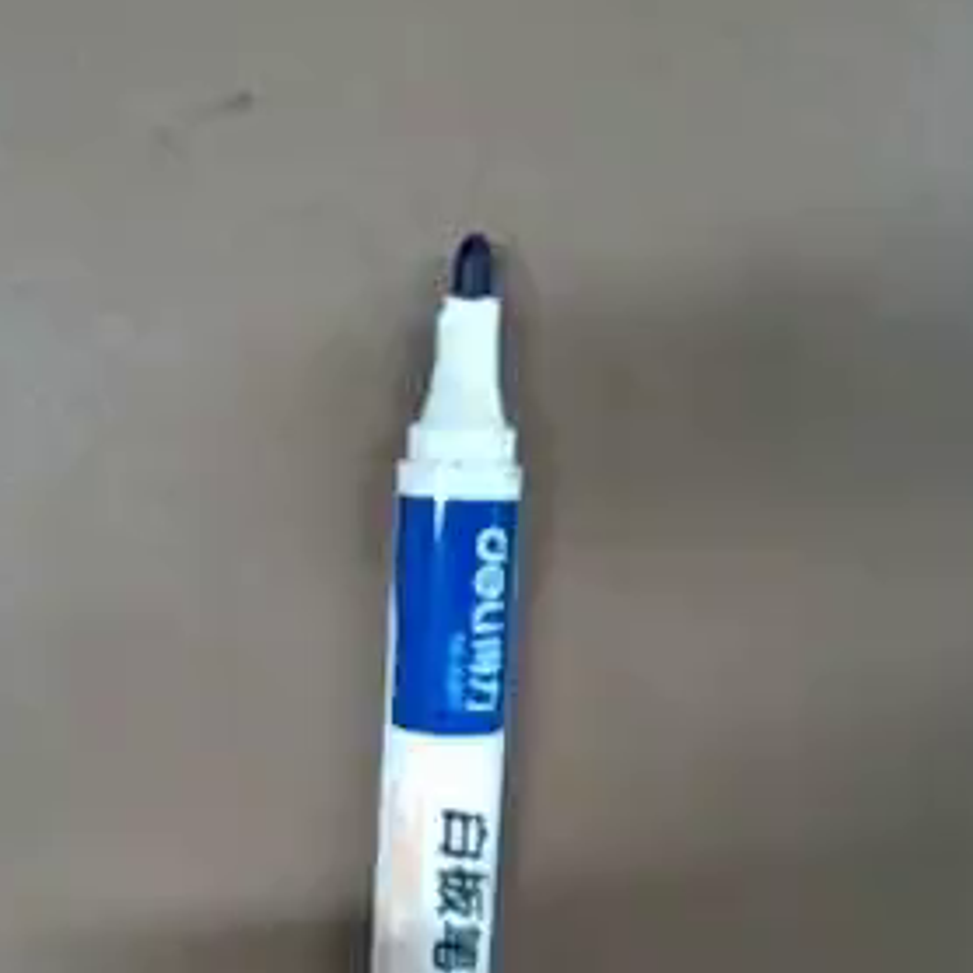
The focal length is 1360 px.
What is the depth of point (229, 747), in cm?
17.6
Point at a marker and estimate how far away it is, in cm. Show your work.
Location: (456, 474)
Endpoints: (384, 772), (502, 778)
Size in the image = √((502 - 384)² + (778 - 772)²) = 118 px
Actual size ≈ 1.4 cm
Distance from the camera = focal length · actual size / size in the image = 1360 · 1.4 / 118 = 16.1 cm
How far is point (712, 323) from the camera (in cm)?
16.3
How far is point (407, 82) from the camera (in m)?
0.16
